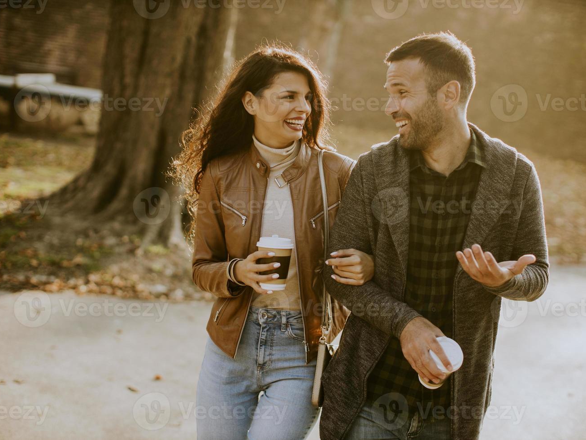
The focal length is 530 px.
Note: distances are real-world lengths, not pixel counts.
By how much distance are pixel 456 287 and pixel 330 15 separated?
11191mm

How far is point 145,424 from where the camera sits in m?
3.56

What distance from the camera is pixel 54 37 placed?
626 inches

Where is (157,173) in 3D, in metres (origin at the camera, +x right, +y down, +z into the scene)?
(-1.65, -0.57, 6.45)

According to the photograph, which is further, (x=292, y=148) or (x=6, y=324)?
(x=6, y=324)

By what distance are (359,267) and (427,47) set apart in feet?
3.34

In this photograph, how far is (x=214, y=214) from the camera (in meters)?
2.58

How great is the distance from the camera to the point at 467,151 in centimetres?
236

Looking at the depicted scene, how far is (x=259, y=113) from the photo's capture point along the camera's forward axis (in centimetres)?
263

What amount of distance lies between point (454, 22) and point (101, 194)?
1264 cm

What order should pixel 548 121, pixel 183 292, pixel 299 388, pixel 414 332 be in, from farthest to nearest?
pixel 548 121
pixel 183 292
pixel 299 388
pixel 414 332

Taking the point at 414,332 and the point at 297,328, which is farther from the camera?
the point at 297,328

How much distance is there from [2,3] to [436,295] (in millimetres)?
18192

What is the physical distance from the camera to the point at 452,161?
237cm

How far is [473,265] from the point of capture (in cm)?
192

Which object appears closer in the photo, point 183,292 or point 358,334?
point 358,334

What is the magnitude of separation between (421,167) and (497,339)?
356cm

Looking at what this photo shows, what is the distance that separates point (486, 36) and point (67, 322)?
14322 mm

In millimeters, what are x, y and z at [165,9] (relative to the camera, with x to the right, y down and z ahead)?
(-1479, -2442, 6158)

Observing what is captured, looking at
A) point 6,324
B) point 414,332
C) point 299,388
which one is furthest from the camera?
point 6,324

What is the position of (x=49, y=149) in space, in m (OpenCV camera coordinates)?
(-4.68, -1.35, 10.20)

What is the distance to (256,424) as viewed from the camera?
2392 mm

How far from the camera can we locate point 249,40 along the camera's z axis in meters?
16.6
